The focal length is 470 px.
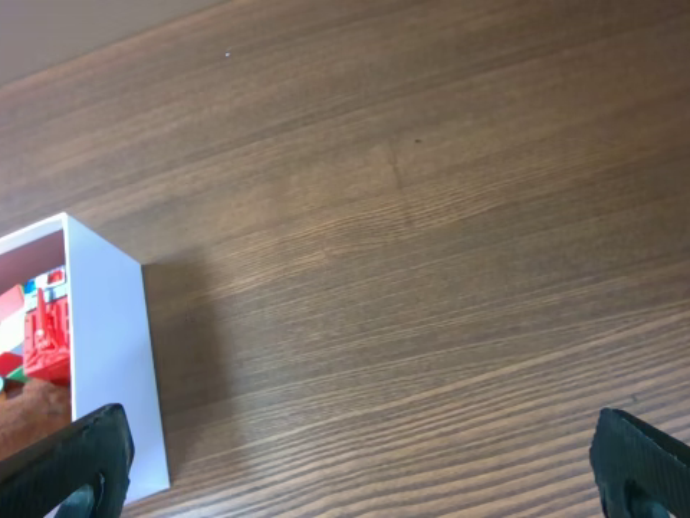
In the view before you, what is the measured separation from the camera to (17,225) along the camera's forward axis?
47.9cm

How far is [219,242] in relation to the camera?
1.351 feet

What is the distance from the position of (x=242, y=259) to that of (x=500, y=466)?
25.1 cm

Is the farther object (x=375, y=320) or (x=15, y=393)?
(x=15, y=393)

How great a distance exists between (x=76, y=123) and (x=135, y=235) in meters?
0.19

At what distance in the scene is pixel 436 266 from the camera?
35.6 centimetres

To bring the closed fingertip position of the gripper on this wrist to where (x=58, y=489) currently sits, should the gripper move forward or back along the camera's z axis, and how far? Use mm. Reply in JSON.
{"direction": "back", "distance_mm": 20}

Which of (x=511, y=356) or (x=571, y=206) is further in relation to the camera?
(x=571, y=206)

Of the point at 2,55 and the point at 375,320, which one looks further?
the point at 2,55

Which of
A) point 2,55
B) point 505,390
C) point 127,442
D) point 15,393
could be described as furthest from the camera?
point 2,55

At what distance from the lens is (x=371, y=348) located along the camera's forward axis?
0.34m

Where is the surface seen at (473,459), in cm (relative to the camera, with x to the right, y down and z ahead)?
(8.2, 12.8, 29.3)

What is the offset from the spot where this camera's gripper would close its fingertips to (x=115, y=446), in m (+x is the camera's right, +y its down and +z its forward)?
(-0.048, 0.002, -0.004)

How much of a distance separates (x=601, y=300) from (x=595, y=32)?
0.27 m

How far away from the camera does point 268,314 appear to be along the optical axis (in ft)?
1.22

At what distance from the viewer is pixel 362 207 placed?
0.39 metres

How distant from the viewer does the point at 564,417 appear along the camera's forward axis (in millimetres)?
291

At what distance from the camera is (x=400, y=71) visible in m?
0.45

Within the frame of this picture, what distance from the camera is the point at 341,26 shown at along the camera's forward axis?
50.1cm

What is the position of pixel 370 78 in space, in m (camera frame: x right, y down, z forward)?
(0.025, -0.178, 0.459)

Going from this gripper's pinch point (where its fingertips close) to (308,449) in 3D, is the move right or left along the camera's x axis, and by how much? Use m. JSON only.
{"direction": "left", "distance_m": 0.029}

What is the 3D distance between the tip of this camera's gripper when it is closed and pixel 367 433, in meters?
0.24

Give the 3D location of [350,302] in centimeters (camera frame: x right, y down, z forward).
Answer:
(0.4, 3.4, 35.9)

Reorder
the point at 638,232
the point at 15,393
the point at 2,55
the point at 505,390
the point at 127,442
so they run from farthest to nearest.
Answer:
the point at 2,55
the point at 15,393
the point at 638,232
the point at 505,390
the point at 127,442

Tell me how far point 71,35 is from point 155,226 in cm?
30.1

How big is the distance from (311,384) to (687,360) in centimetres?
25.1

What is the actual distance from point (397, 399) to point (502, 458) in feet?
0.25
